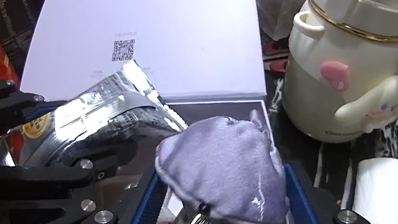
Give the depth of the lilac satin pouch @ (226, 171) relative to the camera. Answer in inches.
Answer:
about 3.8 in
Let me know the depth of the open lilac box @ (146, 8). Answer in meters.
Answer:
about 0.215 m
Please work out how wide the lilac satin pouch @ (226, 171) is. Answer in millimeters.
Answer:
about 53 mm
